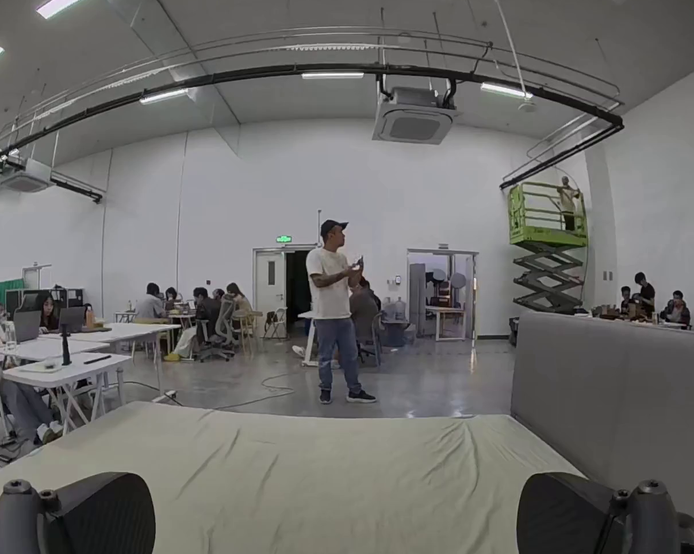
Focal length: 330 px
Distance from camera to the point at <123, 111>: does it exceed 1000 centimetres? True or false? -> false
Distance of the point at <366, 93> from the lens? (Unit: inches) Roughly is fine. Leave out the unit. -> 248
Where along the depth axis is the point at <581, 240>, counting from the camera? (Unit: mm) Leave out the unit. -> 5813
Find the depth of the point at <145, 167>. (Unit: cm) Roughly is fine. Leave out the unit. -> 734
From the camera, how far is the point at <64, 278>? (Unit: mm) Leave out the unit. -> 7147
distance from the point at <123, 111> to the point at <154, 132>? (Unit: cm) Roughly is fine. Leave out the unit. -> 135
